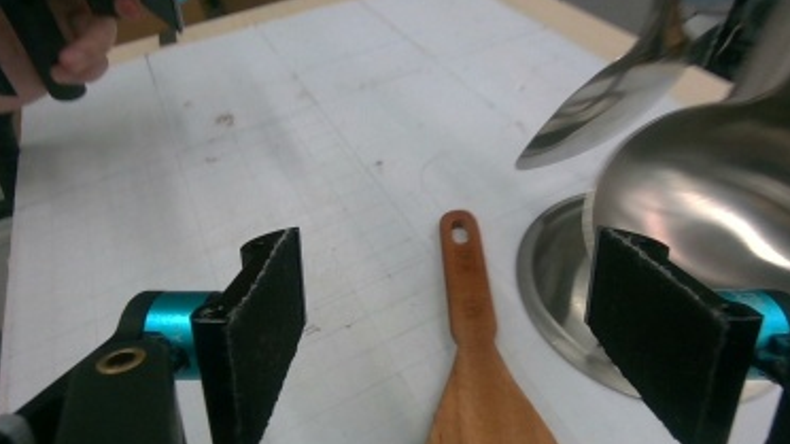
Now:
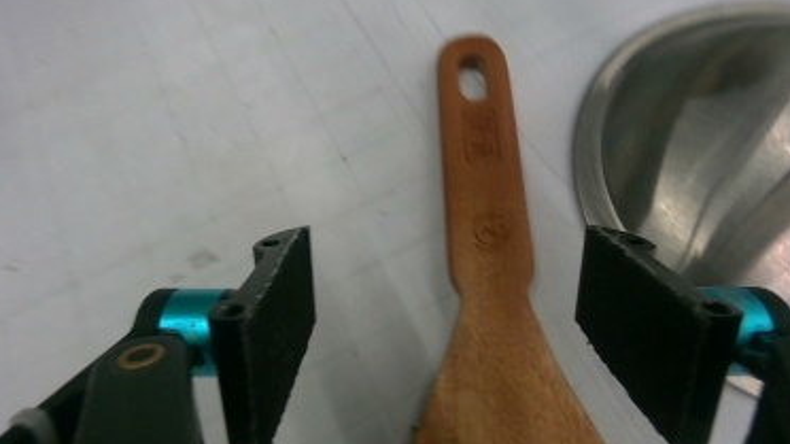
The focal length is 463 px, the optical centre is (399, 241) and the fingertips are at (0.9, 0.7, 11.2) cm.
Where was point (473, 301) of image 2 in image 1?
[464, 343]
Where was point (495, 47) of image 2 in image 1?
[471, 216]
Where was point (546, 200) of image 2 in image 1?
[502, 293]
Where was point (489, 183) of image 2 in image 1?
[470, 285]
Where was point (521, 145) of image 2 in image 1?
[487, 266]
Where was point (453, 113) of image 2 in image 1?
[449, 250]
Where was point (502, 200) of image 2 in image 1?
[477, 293]
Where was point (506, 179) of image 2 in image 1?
[479, 282]
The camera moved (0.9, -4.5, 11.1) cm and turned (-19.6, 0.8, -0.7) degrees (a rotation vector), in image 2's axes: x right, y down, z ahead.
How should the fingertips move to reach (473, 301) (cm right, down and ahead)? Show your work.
Same point in image 1: (464, 343)
Lens distortion: small
With the camera's turn undone = (464, 343) rotated by (19.6, -0.8, 0.7) degrees = (456, 183)
Parallax in y = 183 - 301 = -118 px
Pixels from centre = 183 - 241 = -58 px
Depth = (focal length * move down - pixels from centre * move ahead) / parallax = (463 * (-4.5) - (-58) * 11.1) / (-118) = (-2083.5 - (-643.8)) / (-118) = -1439.7 / (-118) = 12.2 cm
Right of the camera = (x - centre x) * depth / focal length = (473 - 399) * 12.2 / 463 = 1.9 cm
Down from the camera = (y - centre y) * depth / focal length = (301 - 241) * 12.2 / 463 = 1.6 cm
From the fingertips = (right, down, depth) - fingertips = (1.9, 1.6, 12.2) - (0.9, 0.7, 11.2) = (1.0, 0.9, 1.0) cm
If I closed now, would that point be between the fingertips? maybe
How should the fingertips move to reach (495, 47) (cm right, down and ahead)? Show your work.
Same point in image 1: (471, 216)
Lens distortion: small
With the camera's turn undone = (471, 216) rotated by (19.6, -0.8, 0.7) degrees = (471, 49)
Parallax in x = 471 - 495 = -24 px
Pixels from centre = 471 - 399 = 72 px
Depth = (focal length * move right - pixels from centre * move ahead) / parallax = (463 * 0.9 - 72 * 11.1) / (-24) = (416.7 - 799.2) / (-24) = -382.5 / (-24) = 15.9 cm
Right of the camera = (x - centre x) * depth / focal length = (495 - 399) * 15.9 / 463 = 3.3 cm
Down from the camera = (y - centre y) * depth / focal length = (47 - 241) * 15.9 / 463 = -6.7 cm
From the fingertips = (right, down, depth) - fingertips = (3.3, -6.7, 15.9) - (0.9, 0.7, 11.2) = (2.4, -7.4, 4.7) cm
If I closed now, would that point be between the fingertips? no
